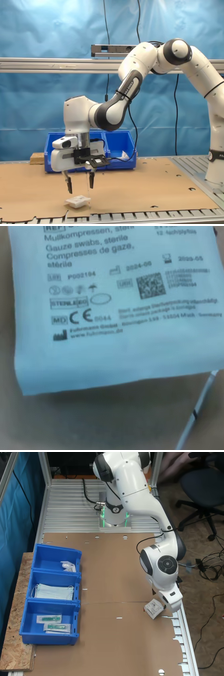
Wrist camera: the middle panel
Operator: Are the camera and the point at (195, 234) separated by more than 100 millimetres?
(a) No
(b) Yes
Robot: (b)
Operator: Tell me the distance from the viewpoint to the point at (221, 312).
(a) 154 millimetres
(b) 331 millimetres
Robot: (a)
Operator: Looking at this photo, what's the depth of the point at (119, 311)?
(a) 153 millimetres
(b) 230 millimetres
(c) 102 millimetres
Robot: (a)
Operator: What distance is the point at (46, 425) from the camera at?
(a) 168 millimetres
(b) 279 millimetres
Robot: (a)
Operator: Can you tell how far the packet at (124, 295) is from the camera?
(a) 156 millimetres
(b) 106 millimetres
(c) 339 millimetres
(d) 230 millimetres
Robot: (a)
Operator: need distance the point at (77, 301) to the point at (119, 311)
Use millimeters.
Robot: 14 millimetres
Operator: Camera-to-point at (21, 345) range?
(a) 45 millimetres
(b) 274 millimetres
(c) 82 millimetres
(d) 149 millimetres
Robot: (d)
